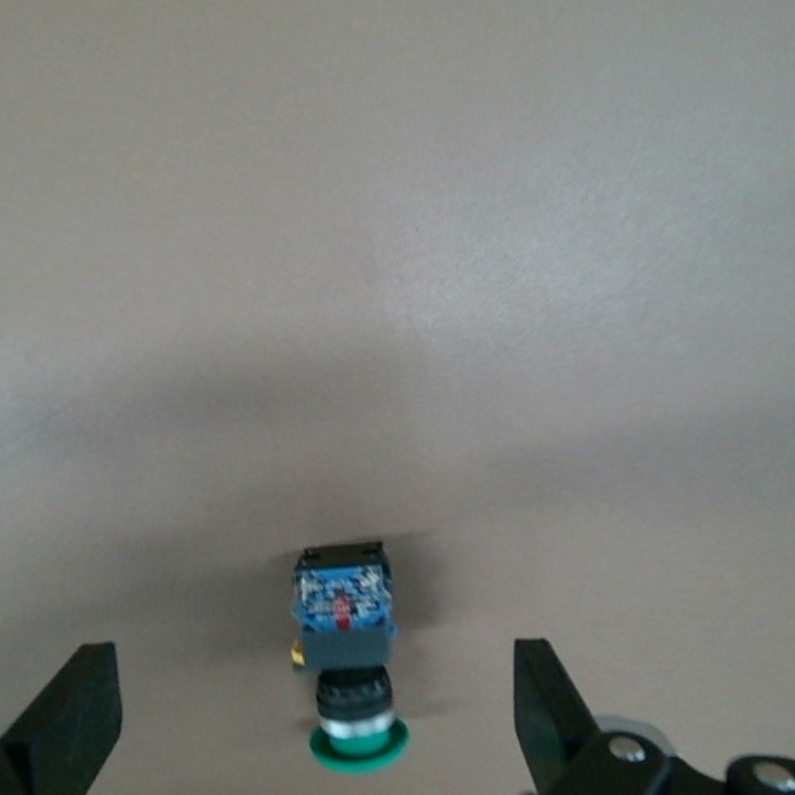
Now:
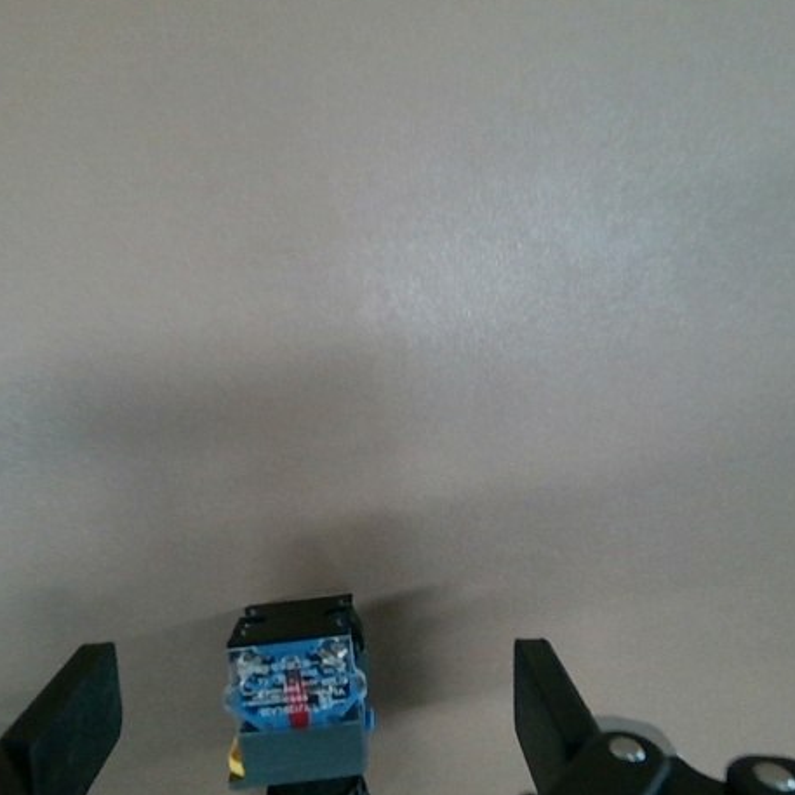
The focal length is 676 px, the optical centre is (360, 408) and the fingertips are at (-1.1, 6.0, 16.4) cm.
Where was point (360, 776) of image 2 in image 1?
[384, 667]
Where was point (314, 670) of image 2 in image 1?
[355, 590]
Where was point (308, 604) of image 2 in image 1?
[349, 547]
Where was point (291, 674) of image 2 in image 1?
[338, 591]
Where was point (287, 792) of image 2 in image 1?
[333, 675]
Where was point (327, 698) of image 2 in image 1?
[364, 609]
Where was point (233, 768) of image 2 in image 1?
[295, 658]
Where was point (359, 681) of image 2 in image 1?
[386, 598]
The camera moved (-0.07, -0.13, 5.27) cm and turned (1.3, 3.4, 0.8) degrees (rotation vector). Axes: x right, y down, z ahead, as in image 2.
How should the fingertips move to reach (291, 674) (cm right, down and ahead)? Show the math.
Match in image 1: (338, 591)
Lens distortion: small
With the camera's turn undone = (338, 591) rotated by (-1.3, -3.4, -0.8) degrees = (300, 609)
Disparity in y = 609 - 674 = -65 px
Pixels from centre = 609 - 408 = 201 px
Depth = (focal length * move down - pixels from centre * move ahead) / disparity = (676 * (-0.13) - 201 * 5.27) / (-65) = (-87.88 - 1059.27) / (-65) = -1147.15 / (-65) = 17.6 cm
Right of the camera = (x - centre x) * depth / focal length = (291 - 360) * 17.6 / 676 = -1.8 cm
Down from the camera = (y - centre y) * depth / focal length = (674 - 408) * 17.6 / 676 = 6.9 cm
From the fingertips = (right, down, depth) - fingertips = (-1.8, 6.9, 17.6) - (-1.1, 6.0, 16.4) = (-0.7, 0.9, 1.2) cm
Between the fingers? maybe
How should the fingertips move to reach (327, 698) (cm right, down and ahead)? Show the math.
Match in image 1: (364, 609)
Lens distortion: small
With the camera's turn undone = (364, 609) rotated by (-1.3, -3.4, -0.8) degrees = (327, 626)
Disparity in y = 626 - 698 = -72 px
Pixels from centre = 626 - 408 = 218 px
Depth = (focal length * move down - pixels from centre * move ahead) / disparity = (676 * (-0.13) - 218 * 5.27) / (-72) = (-87.88 - 1148.86) / (-72) = -1236.74 / (-72) = 17.2 cm
Right of the camera = (x - centre x) * depth / focal length = (327 - 360) * 17.2 / 676 = -0.8 cm
Down from the camera = (y - centre y) * depth / focal length = (698 - 408) * 17.2 / 676 = 7.4 cm
From the fingertips = (right, down, depth) - fingertips = (-0.8, 7.4, 17.2) - (-1.1, 6.0, 16.4) = (0.3, 1.4, 0.8) cm
Between the fingers? maybe
